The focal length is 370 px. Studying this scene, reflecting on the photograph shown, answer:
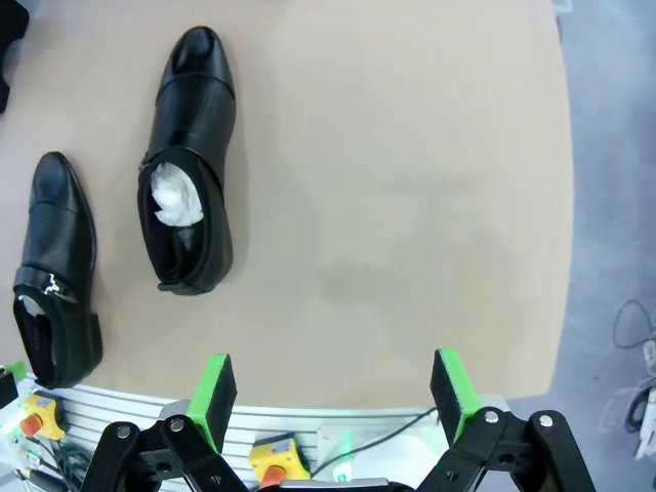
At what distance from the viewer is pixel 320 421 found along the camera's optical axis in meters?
0.541

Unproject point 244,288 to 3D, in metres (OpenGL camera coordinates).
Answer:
(-0.088, -0.036, -0.387)

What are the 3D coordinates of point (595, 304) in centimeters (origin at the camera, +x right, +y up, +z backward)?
(113.0, -21.3, -128.2)

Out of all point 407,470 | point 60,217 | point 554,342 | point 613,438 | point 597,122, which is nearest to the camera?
point 60,217

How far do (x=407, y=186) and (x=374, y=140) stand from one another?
0.187 ft

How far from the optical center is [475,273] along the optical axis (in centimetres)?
38.2

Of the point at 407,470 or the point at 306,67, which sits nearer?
the point at 306,67

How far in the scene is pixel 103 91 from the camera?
0.359m

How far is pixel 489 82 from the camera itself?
1.162 ft

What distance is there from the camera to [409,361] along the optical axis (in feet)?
1.300

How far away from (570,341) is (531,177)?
130.3 cm

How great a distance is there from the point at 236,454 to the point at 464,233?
1.680 ft

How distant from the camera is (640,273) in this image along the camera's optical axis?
1.261 meters

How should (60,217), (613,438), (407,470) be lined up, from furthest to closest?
(613,438) > (407,470) > (60,217)

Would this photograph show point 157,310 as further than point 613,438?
No

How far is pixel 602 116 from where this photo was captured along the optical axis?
1.191 metres

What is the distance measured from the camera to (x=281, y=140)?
36.6 cm

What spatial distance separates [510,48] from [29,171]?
621mm

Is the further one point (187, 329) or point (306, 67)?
point (187, 329)

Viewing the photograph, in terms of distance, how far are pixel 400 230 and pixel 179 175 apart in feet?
0.723

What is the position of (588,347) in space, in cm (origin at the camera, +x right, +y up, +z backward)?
(113.4, -40.6, -130.5)

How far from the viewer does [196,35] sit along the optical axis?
31.9 centimetres

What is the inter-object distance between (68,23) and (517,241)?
2.095 ft
